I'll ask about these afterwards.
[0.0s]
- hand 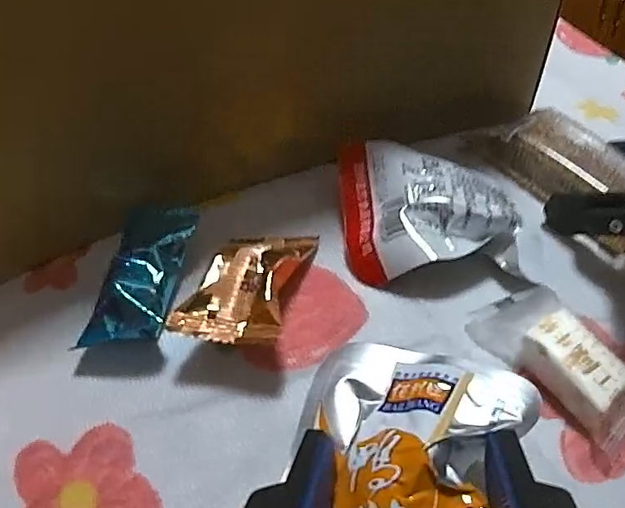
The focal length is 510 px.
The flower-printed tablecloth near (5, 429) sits 15 cm from the camera.
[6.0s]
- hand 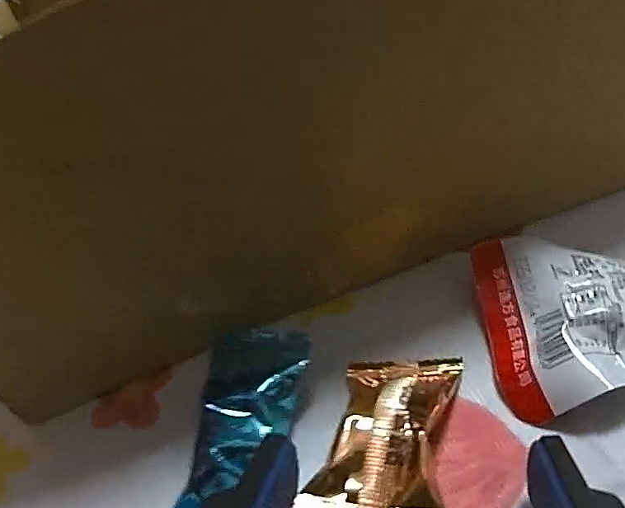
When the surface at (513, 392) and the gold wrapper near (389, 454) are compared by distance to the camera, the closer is the gold wrapper near (389, 454).
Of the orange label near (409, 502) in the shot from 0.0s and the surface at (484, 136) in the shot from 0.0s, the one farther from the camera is the surface at (484, 136) in the shot from 0.0s.
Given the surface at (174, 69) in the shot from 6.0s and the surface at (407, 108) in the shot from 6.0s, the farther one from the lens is the surface at (407, 108) in the shot from 6.0s.
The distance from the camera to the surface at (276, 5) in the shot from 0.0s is 18 cm.
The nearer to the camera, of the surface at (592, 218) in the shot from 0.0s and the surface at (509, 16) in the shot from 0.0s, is the surface at (592, 218) in the shot from 0.0s.
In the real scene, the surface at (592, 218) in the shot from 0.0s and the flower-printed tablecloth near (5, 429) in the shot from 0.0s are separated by 24 cm, point to point.
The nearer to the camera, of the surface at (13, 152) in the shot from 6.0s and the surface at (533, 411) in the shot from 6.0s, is the surface at (13, 152) in the shot from 6.0s.
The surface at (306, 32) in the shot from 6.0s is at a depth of 12 cm.
